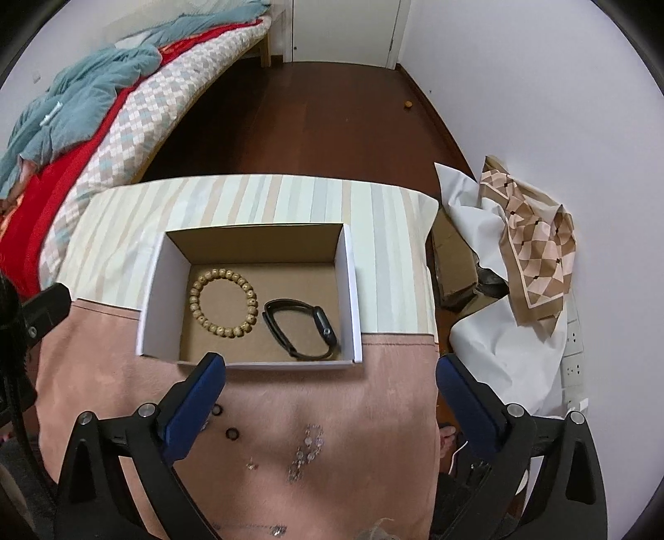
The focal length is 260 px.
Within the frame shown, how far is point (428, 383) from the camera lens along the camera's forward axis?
0.240 m

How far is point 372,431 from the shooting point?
0.218 meters

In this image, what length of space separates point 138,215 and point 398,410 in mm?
429

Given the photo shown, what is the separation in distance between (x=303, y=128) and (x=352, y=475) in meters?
1.294

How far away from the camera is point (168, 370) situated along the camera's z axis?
0.223 metres

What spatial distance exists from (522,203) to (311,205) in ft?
2.212

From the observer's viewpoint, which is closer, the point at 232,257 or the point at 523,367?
the point at 232,257

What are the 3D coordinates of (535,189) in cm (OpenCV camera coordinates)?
(61.8, -27.8, 54.2)

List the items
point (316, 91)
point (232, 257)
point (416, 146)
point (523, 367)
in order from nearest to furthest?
point (232, 257) < point (523, 367) < point (416, 146) < point (316, 91)

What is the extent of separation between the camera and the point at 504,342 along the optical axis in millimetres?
543

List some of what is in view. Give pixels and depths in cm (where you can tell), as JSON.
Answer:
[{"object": "low table", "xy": [290, 199], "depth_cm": 31.9}, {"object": "patterned scarf", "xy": [535, 241], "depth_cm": 50.0}, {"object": "checked quilt", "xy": [137, 124], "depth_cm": 38.7}, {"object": "wall socket", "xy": [574, 332]}]

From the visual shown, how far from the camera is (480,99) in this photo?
2.422ft

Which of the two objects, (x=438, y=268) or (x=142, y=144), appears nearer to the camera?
(x=142, y=144)

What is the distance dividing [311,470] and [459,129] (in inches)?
54.20

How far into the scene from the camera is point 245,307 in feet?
0.843

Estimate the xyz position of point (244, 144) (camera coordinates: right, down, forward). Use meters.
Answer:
(-0.391, -0.633, 1.011)

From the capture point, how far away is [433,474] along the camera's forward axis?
0.204m

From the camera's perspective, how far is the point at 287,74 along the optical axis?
139.2 centimetres
